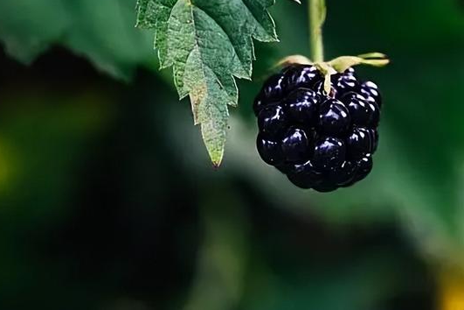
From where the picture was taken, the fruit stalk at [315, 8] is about eight inches away.
